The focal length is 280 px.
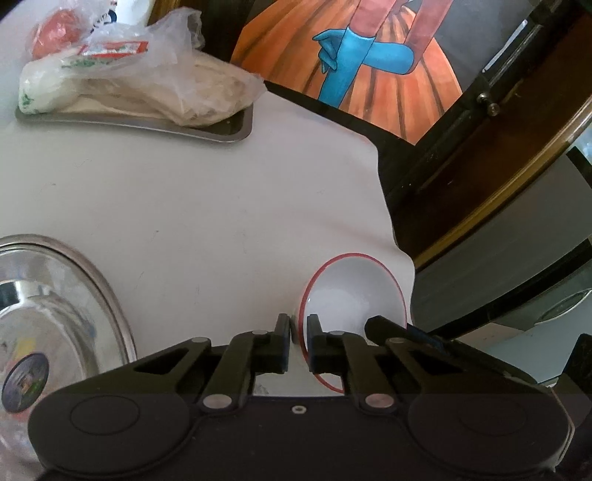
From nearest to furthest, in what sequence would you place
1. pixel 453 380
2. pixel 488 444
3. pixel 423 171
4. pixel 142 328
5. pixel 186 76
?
pixel 488 444 < pixel 453 380 < pixel 142 328 < pixel 186 76 < pixel 423 171

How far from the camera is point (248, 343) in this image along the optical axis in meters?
0.10

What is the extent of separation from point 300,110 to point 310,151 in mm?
109

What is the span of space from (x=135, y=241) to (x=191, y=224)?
49mm

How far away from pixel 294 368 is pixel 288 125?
308mm

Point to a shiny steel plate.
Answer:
(55, 315)

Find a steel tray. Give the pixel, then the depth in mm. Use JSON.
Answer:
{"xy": [236, 129], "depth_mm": 282}

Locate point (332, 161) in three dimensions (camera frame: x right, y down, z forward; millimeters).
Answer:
(45, -123, 347)

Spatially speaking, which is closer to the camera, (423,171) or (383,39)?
(383,39)

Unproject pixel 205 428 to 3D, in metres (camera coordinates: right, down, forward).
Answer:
(-0.020, 0.037, 0.048)

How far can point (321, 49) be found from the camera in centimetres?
53.3

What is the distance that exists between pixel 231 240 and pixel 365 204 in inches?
7.14

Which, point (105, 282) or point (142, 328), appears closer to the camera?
point (105, 282)

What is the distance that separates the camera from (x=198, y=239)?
208 mm

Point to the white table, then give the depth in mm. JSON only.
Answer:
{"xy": [203, 204], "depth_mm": 227}

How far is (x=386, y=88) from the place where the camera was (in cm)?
62.6

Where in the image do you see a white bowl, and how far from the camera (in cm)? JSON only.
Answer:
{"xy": [352, 296], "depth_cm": 18.9}

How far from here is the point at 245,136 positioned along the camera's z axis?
0.922 ft

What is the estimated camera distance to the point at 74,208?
16.7 centimetres

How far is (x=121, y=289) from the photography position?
6.32 inches

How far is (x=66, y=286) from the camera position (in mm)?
120
